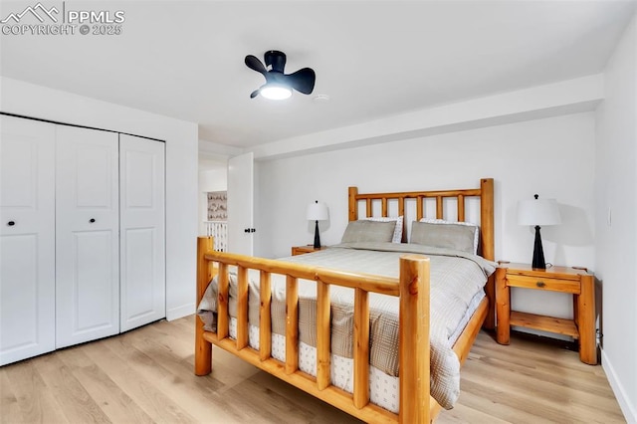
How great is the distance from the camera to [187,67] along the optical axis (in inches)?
79.9

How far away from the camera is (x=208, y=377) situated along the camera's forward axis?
1.98m

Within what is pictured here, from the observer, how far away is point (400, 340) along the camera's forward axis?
1.10 meters

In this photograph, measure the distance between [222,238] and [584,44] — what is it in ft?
19.9

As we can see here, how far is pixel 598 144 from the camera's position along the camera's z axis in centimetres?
230

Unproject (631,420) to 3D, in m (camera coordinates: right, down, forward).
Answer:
(1.57, 1.05, 1.49)

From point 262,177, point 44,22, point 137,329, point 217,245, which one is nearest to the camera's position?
point 44,22

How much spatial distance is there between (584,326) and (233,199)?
3.76m

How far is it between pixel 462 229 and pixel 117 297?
3.22 m

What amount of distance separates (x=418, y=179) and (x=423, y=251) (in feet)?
3.15

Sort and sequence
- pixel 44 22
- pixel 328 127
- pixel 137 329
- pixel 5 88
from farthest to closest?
pixel 328 127
pixel 137 329
pixel 5 88
pixel 44 22

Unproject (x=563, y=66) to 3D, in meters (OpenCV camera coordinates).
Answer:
(1.68, -1.00, 2.03)

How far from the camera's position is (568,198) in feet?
8.21

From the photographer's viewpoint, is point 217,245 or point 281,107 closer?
point 281,107

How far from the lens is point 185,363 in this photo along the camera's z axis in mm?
2164

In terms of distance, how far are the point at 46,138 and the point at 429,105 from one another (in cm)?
322

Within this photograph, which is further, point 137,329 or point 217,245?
point 217,245

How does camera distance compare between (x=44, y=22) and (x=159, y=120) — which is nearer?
(x=44, y=22)

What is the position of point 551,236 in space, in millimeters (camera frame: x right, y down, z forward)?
(2031, 212, 2570)

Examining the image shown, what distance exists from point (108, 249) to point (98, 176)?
2.12 ft

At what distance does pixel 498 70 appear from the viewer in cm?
209

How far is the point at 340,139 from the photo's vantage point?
348 cm

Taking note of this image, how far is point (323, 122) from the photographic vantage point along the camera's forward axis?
10.8 feet
